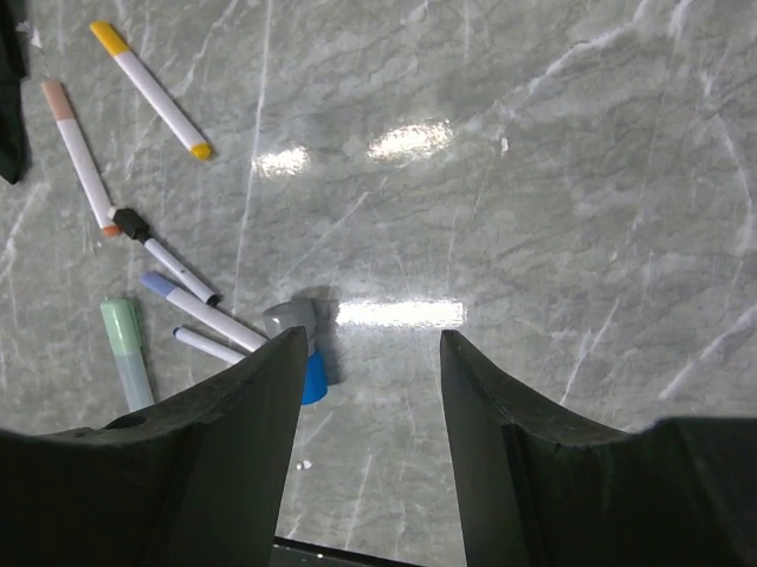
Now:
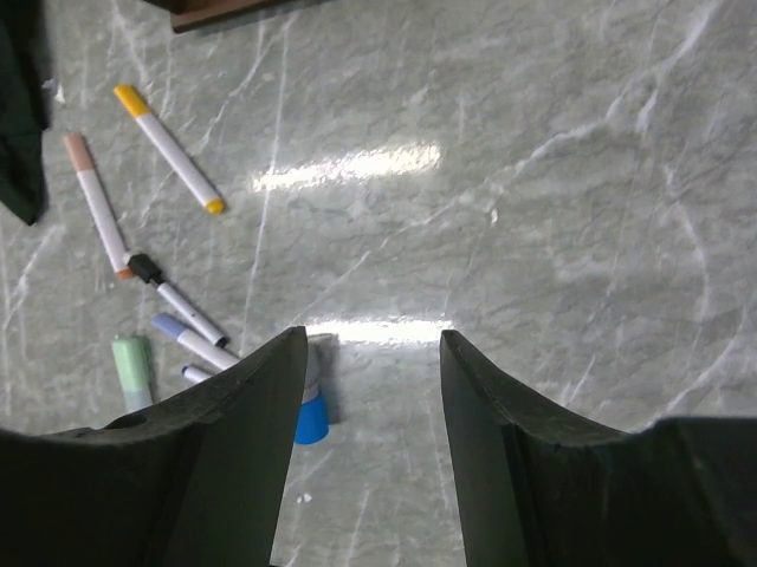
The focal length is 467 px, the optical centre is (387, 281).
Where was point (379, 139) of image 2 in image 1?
[375, 65]
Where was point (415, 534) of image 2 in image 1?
[422, 501]
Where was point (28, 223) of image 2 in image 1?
[12, 182]
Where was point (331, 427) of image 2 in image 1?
[330, 387]
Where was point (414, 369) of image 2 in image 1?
[418, 320]
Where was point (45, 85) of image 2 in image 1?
[19, 28]
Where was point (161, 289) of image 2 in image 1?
[148, 246]
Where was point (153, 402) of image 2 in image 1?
[146, 367]
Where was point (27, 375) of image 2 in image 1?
[20, 343]
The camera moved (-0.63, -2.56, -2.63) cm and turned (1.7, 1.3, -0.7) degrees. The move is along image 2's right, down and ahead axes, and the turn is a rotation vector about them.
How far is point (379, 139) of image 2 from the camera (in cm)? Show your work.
Match in image 1: (375, 65)
Lens distortion: small
With the camera's turn undone = (375, 65) rotated by (-1.7, -1.3, 0.7) degrees = (367, 81)
Parallax in y = 81 − 139 = -58 px
Pixels from centre = 81 − 281 = -200 px
Depth = (focal length × move down − pixels from centre × move ahead) ÷ parallax = (467 × (-2.56) − (-200) × (-2.63)) ÷ (-58) = (-1195.52 − 526) ÷ (-58) = -1721.52 ÷ (-58) = 29.7 cm
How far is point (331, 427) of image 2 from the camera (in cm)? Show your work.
Match in image 1: (330, 387)
Lens distortion: small
With the camera's turn undone = (330, 387) rotated by (-1.7, -1.3, 0.7) degrees = (317, 401)
Parallax in y = 401 − 427 = -26 px
Pixels from centre = 401 − 281 = 120 px
Depth = (focal length × move down − pixels from centre × move ahead) ÷ parallax = (467 × (-2.56) − 120 × (-2.63)) ÷ (-26) = (-1195.52 − (-315.6)) ÷ (-26) = -879.92 ÷ (-26) = 33.8 cm
